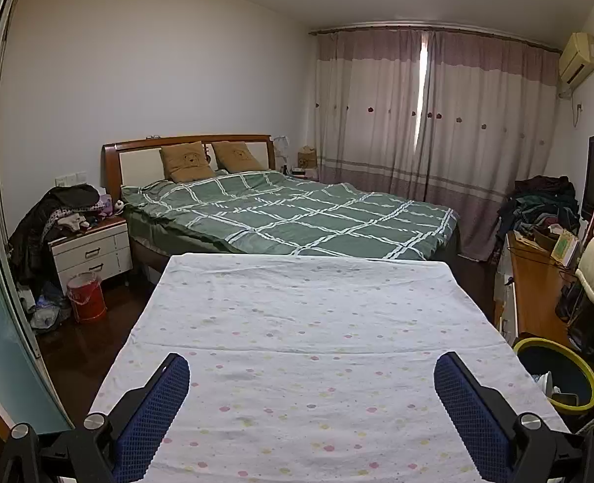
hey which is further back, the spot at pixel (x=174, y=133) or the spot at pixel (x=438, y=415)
spot at pixel (x=174, y=133)
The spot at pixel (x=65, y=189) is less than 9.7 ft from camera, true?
Yes
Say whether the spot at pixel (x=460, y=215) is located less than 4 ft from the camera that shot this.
No
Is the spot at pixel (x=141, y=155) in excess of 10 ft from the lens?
No
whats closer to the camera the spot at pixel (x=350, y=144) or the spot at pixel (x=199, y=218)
spot at pixel (x=199, y=218)
